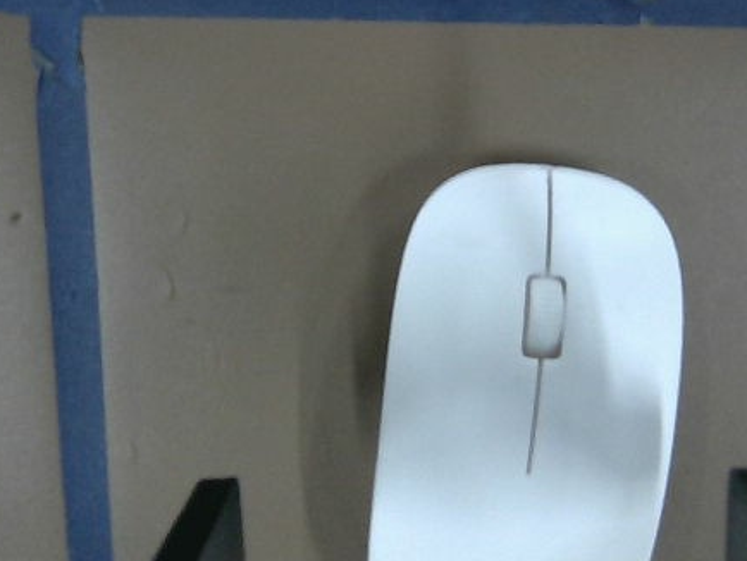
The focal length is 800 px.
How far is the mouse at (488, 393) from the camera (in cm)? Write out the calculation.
Real size: about 5.8 cm
Endpoints: (385, 383), (676, 413)
Apparent size = sqrt((676 - 385)^2 + (413 - 383)^2) = 293 px
Distance from the camera = focal length * real size / apparent size = 800 * 5.8 / 293 = 15.8 cm
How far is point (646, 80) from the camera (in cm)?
16.3
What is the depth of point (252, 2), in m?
0.157
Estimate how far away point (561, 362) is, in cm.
15.5
